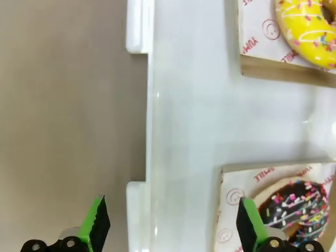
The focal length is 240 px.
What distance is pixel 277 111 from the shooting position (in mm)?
193

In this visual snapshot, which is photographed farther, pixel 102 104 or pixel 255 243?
pixel 102 104

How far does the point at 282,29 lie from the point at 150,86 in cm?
11.5

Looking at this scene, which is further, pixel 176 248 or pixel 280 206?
pixel 176 248

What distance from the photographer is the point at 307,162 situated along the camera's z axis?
0.197 metres

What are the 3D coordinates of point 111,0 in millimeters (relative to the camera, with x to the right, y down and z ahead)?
(-46, -104, 174)

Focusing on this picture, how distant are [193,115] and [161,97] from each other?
0.030 meters

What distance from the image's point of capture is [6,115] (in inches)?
7.57

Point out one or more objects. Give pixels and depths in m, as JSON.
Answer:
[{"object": "sprinkled donut", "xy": [292, 210], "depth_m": 0.171}]

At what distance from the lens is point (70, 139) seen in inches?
7.86

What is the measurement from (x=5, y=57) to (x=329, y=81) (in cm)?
29.2

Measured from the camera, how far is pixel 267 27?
6.90 inches

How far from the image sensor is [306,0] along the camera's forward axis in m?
0.142

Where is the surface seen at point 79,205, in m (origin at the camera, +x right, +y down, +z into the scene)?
(-0.087, 0.078, 0.215)

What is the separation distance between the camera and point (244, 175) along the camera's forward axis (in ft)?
0.670

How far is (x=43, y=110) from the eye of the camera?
193 millimetres

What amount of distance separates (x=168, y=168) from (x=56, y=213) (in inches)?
5.15
